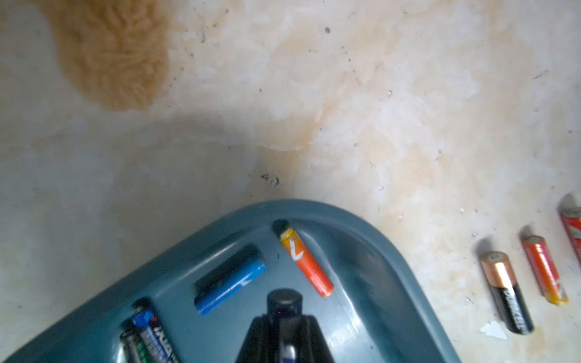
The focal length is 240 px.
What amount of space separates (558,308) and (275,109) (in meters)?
0.23

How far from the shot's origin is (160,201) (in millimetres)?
137

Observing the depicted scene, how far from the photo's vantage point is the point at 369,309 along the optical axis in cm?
14.4

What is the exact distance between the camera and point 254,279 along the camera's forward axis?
139 mm

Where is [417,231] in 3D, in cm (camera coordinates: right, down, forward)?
(8.0, 3.0, 15.2)

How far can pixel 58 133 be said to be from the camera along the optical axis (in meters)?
0.13

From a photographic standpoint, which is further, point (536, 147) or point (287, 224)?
point (536, 147)

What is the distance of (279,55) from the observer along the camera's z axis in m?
0.14

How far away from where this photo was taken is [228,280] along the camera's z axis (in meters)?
0.13

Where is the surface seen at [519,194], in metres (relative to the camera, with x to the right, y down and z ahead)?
(0.150, 0.008, 0.159)

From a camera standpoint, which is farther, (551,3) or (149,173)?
(551,3)

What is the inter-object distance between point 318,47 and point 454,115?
9.5 cm

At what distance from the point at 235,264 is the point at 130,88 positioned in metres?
0.11

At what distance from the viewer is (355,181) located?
0.488ft

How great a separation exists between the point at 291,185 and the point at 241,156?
1.31 inches

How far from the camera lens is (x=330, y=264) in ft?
0.47

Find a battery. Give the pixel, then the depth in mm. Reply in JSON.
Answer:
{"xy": [285, 305], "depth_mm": 76}
